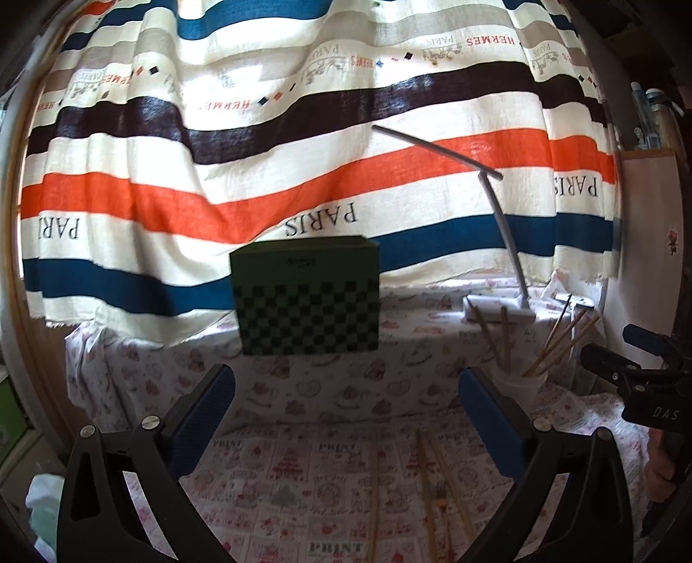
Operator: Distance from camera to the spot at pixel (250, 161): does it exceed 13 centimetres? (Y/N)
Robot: Y
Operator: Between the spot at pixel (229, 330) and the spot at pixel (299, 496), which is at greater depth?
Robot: the spot at pixel (229, 330)
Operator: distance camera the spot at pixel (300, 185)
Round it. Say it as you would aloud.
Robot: thirty-five centimetres
